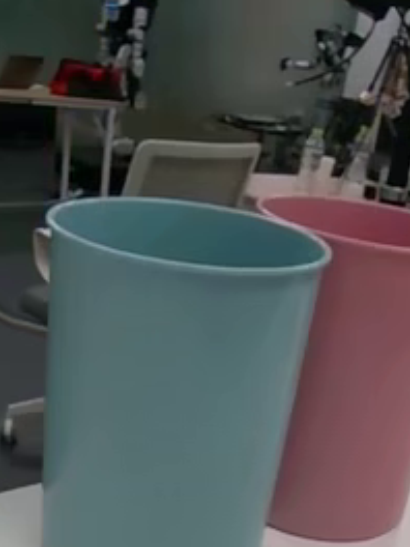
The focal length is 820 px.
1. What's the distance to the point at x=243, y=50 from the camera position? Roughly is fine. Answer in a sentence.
The range from the camera to the point at x=243, y=50 is 6.0 m.
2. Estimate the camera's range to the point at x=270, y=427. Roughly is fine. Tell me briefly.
The depth of the point at x=270, y=427 is 0.4 m.
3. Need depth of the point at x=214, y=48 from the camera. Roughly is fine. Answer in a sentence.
In this image, the depth of the point at x=214, y=48 is roughly 5.9 m.
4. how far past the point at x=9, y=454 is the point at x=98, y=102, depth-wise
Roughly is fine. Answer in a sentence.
The distance from the camera to the point at x=98, y=102 exceeds that to the point at x=9, y=454 by 2.2 m.
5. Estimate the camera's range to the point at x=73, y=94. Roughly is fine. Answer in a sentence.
The distance from the camera to the point at x=73, y=94 is 4.4 m.
